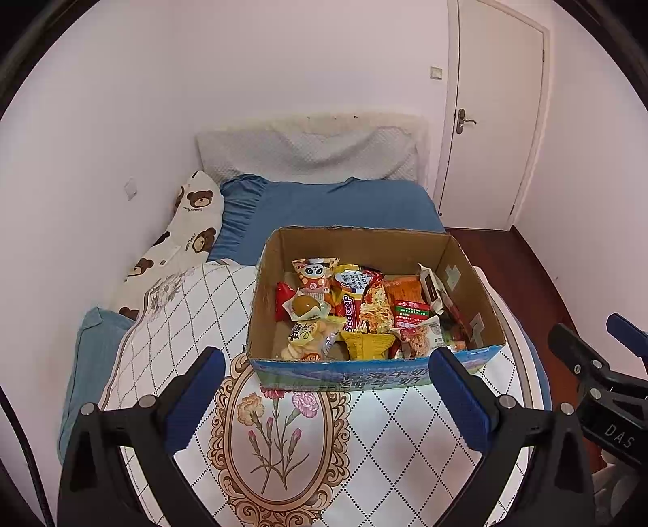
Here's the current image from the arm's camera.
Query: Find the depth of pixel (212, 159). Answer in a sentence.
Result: I'd estimate 143.6 cm.
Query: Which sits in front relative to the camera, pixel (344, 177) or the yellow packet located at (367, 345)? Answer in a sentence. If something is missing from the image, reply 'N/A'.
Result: The nearer one is the yellow packet located at (367, 345).
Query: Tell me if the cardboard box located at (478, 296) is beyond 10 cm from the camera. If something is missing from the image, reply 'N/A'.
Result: yes
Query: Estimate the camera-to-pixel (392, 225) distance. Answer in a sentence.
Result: I'd say 116.9 cm.
